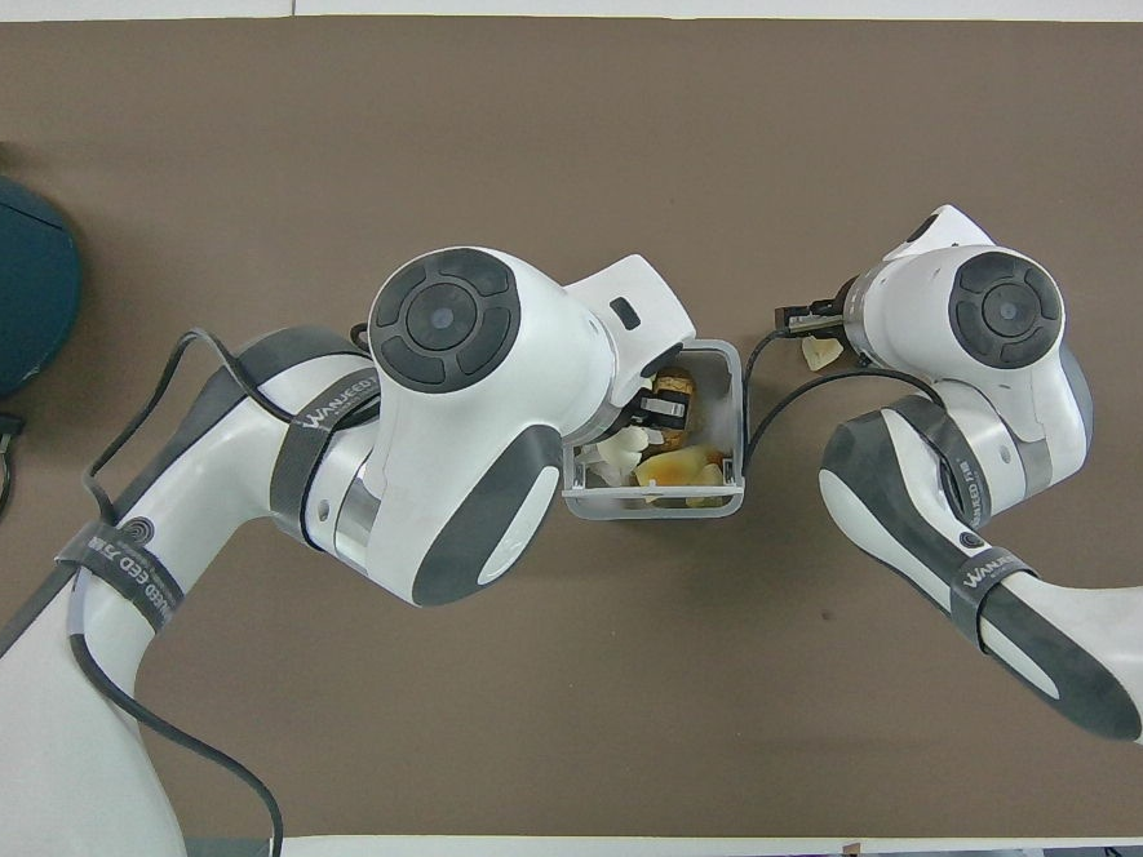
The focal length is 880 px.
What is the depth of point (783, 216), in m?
0.878
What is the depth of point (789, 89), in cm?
88.7
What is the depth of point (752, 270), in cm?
87.5
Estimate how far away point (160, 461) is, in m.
0.425
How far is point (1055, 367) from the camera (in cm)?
53.7
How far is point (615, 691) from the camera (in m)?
0.825
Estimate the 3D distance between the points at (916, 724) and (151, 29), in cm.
102.5
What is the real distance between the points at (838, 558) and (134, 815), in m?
0.624
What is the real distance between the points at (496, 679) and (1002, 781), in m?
0.478
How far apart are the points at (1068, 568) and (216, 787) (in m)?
0.817
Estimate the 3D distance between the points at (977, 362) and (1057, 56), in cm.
53.1
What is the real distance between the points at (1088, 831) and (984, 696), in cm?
15.1
